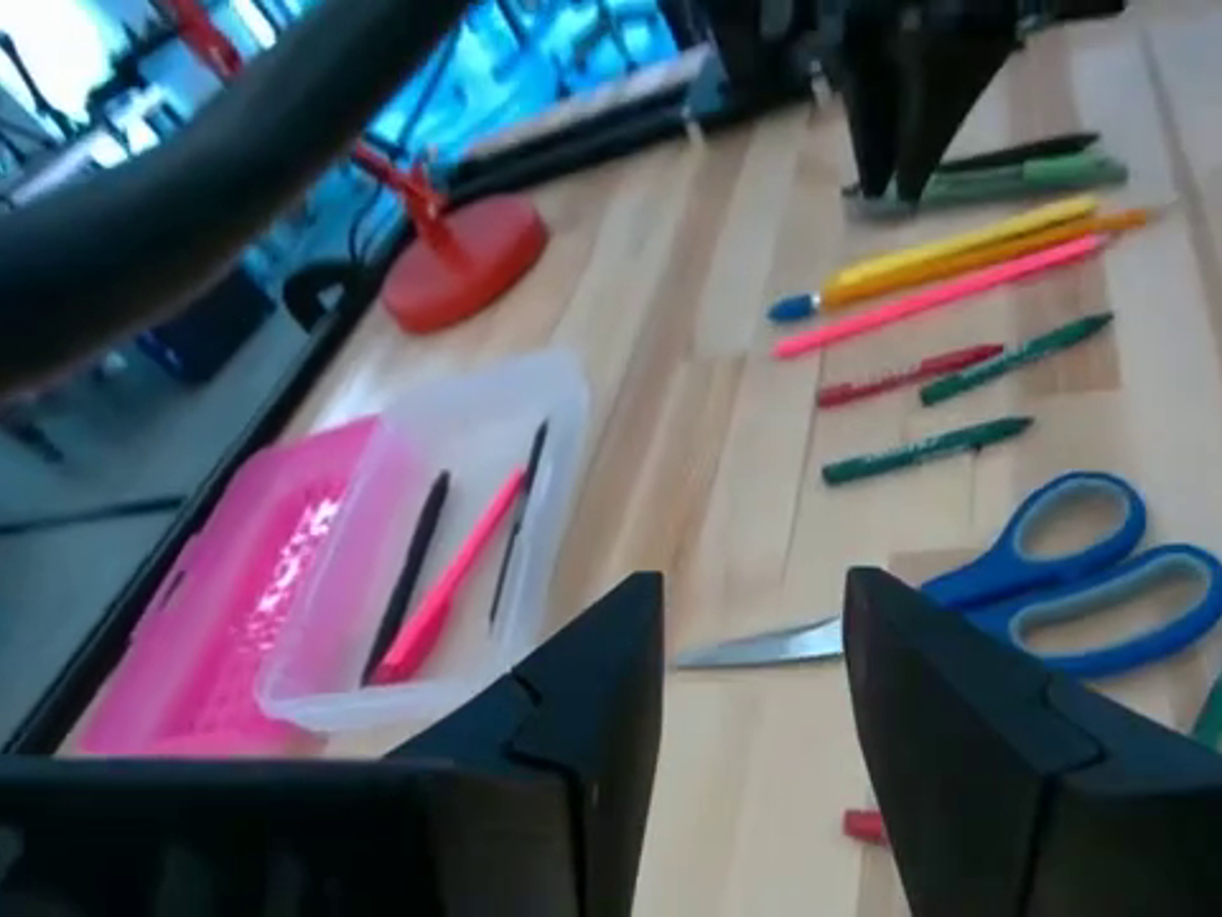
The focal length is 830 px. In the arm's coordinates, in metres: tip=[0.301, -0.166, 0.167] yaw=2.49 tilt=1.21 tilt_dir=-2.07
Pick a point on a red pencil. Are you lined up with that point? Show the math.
Red pencil: at (838, 393)
Going straight down, the gripper lands: below the picture
Error right in the picture ≈ 0.003 m
Error up in the picture ≈ 0.249 m
Picture right, in the arm's axes = (cos(yaw), sin(yaw)) = (cos(2.49), sin(2.49)) = (-0.795, 0.606)
Picture up, in the arm's axes = (-sin(yaw), cos(yaw)) = (-0.606, -0.795)
Move = error right × picture right + error up × picture up = 0.003 × (-0.795, 0.606) + 0.249 × (-0.606, -0.795) = (-0.153, -0.196) m
New position = tip + move = (0.301, -0.166) + (-0.153, -0.196) = (0.148, -0.362) m
Length of the move = √((-0.153)² + (-0.196)²) = 0.249 m
Lined up (within 0.02 m)? 0.249 ≥ 0.02, so no
